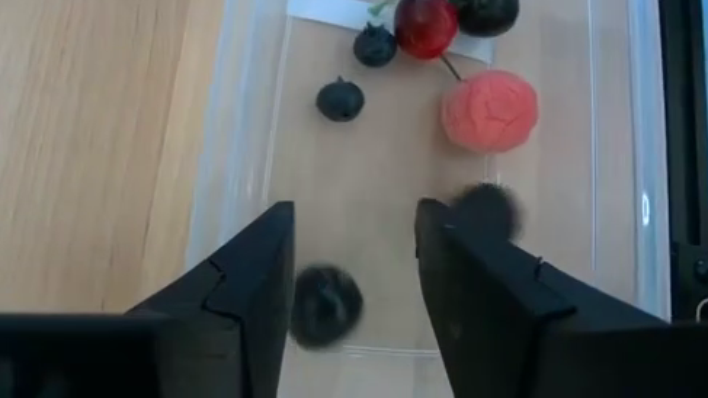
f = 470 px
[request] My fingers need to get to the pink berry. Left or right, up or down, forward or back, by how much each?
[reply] 2.1 in to the right / 0.4 in up / 2.1 in forward.
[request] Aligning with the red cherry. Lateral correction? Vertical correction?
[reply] 1.3 in to the right / 1.5 in up.
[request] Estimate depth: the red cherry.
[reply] 6.3 in.
